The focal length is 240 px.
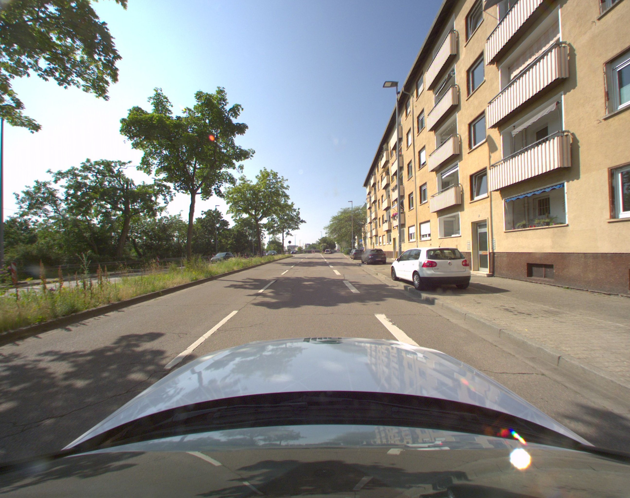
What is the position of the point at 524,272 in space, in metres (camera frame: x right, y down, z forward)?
(7.89, 0.96, 9.06)

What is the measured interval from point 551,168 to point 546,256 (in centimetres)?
292

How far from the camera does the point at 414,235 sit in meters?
20.9

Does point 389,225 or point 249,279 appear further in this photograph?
point 389,225

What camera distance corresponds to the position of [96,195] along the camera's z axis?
22544mm

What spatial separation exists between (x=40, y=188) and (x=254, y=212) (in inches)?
705

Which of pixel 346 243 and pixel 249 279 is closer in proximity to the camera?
pixel 249 279

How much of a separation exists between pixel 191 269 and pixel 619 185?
48.1 ft

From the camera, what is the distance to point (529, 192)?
8836 millimetres

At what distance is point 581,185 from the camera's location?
7.01 meters

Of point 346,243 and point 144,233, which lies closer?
point 144,233

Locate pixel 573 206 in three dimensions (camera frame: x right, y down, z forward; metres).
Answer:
(7.81, -1.24, 7.24)

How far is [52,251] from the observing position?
17.7 metres

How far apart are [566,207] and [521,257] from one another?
7.94 feet

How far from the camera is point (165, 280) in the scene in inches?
344

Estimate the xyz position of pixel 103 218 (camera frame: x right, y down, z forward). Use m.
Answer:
(-22.79, -3.03, 24.87)

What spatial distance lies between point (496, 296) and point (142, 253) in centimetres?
3569

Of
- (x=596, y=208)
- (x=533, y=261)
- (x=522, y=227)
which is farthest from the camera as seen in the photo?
(x=522, y=227)

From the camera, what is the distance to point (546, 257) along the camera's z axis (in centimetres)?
819

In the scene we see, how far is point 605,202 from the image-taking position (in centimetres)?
645

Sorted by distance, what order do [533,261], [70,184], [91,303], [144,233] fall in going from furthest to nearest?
[144,233]
[70,184]
[533,261]
[91,303]

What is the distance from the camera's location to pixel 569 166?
287 inches

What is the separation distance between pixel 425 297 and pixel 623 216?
5248mm
